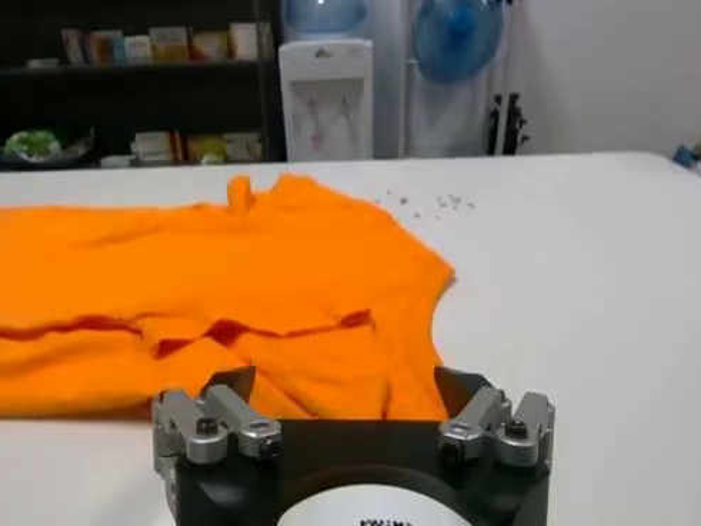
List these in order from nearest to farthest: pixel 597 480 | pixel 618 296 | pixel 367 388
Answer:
pixel 597 480 < pixel 367 388 < pixel 618 296

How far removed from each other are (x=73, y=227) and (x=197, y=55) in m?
1.482

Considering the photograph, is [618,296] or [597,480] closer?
[597,480]

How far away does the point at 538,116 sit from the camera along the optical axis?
6.123 ft

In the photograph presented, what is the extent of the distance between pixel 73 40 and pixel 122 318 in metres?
1.906

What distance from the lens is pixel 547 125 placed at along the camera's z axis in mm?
1879

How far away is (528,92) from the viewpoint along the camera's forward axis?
182.8cm

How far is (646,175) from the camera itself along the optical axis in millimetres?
559

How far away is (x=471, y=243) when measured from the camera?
0.422 meters

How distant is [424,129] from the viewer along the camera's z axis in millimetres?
1911

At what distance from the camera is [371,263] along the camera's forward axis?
39.2 centimetres

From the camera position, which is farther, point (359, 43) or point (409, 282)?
point (359, 43)

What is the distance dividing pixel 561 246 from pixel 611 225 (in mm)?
72

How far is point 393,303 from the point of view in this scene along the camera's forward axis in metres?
0.339

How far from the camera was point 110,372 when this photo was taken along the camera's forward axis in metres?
0.276

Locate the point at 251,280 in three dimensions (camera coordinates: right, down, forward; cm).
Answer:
(-7.9, 1.4, 37.5)

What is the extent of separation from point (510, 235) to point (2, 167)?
2123 mm

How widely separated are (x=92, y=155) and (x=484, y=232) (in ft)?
6.511

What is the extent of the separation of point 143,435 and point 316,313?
0.135 meters

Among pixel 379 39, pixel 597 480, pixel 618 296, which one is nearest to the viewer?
pixel 597 480

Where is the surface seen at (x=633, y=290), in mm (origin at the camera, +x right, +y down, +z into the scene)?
(203, 20, 350)

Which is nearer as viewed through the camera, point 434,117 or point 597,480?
point 597,480

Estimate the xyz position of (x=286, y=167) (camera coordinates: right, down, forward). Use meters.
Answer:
(-0.088, -0.128, 0.636)
